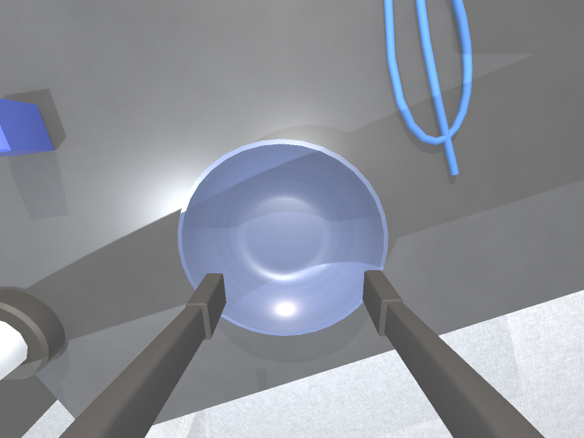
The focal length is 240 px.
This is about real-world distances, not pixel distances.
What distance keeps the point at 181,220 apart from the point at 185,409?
0.235 metres

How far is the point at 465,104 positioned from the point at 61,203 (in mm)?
331

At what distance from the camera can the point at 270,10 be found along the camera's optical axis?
168 millimetres

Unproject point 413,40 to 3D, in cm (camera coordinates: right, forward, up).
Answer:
(8.5, 17.2, 12.5)

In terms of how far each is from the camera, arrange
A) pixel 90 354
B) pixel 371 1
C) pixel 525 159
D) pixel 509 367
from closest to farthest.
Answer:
pixel 371 1 < pixel 525 159 < pixel 90 354 < pixel 509 367

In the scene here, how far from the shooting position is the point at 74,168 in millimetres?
199

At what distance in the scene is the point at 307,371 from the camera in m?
0.255

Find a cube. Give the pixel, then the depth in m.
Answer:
[22, 129], 0.173 m

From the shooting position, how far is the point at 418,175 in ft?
0.649

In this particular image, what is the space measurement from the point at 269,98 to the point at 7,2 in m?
0.189

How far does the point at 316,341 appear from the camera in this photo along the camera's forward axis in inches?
9.60

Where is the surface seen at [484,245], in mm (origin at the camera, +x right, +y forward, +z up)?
(168, 214, -23)

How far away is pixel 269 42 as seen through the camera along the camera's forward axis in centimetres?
17.3

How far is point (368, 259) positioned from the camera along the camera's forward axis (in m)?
0.190

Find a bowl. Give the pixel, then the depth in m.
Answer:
(283, 235), 0.209 m

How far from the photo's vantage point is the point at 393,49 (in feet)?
0.554

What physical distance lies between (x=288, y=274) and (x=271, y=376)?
123 millimetres

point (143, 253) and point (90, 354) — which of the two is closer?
point (143, 253)

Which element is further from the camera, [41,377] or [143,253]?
[41,377]
